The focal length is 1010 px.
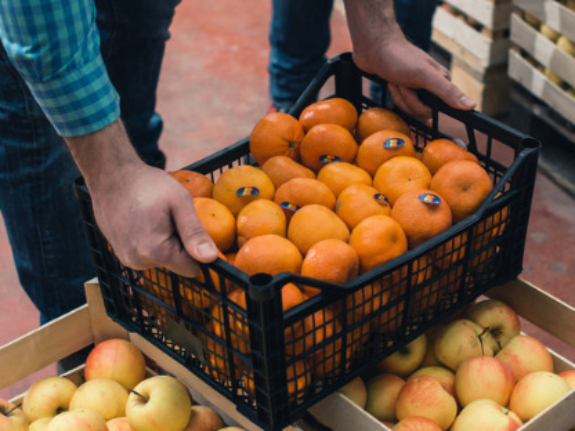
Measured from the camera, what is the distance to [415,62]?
186 cm

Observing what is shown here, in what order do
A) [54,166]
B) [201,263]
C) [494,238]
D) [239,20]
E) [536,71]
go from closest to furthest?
[201,263] < [494,238] < [54,166] < [536,71] < [239,20]

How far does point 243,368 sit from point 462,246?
407 millimetres

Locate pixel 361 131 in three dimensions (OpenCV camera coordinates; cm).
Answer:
(14, -16, 192)

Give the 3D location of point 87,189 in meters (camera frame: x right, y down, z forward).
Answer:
(-0.31, -0.04, 1.59)

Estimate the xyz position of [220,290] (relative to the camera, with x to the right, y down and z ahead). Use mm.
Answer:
(-94, 107, 1440)

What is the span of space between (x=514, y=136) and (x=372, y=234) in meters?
0.37

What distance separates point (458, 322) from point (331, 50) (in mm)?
2579

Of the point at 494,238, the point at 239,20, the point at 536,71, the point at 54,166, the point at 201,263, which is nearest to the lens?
the point at 201,263

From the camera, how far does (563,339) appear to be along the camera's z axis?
1801 mm

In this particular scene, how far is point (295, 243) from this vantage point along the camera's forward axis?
1.61 metres

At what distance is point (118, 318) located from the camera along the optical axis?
1770mm

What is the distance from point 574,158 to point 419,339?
1.78 m

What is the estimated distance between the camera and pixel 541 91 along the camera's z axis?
317 cm

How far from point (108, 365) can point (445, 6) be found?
7.42ft

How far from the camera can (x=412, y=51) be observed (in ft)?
6.19

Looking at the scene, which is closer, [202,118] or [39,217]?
[39,217]

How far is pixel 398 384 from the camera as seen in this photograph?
1.68 metres

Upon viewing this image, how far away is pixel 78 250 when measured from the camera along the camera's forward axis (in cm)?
222

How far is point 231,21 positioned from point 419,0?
5.17 ft

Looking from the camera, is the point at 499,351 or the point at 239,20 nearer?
the point at 499,351

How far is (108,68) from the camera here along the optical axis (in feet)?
7.82
